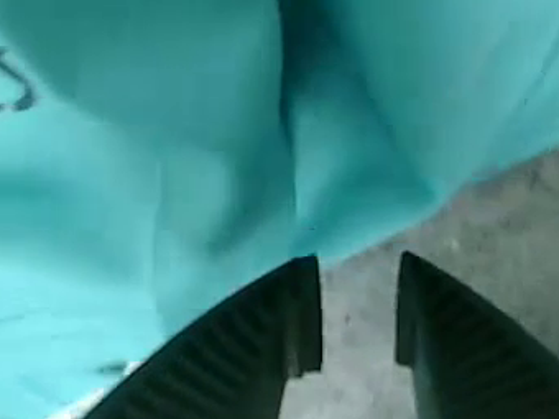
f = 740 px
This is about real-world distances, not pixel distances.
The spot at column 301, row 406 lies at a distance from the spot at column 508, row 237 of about 7.3 cm.
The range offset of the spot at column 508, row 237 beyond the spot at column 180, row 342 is 6.7 cm.
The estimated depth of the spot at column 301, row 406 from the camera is 20.5 cm.
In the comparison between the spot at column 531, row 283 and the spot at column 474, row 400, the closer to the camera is the spot at column 474, row 400.
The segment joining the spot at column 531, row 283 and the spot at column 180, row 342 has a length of 10.4 cm.
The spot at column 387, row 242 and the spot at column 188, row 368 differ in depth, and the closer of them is the spot at column 188, row 368.
